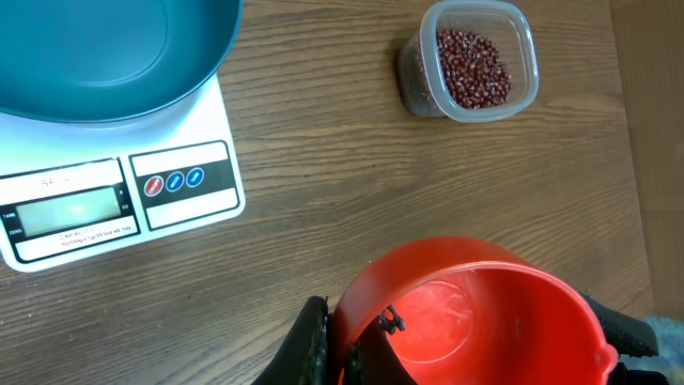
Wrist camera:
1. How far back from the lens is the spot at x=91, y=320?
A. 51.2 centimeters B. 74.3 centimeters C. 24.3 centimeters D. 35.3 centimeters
C.
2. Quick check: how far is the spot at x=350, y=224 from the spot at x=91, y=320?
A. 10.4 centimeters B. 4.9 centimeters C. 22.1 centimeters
C.
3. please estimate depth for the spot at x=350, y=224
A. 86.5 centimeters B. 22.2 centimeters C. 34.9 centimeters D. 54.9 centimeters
C.
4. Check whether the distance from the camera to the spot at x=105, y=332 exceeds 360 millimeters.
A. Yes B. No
B.
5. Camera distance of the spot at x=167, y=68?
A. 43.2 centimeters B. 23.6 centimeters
B.
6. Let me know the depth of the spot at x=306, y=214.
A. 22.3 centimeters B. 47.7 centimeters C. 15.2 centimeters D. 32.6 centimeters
D.
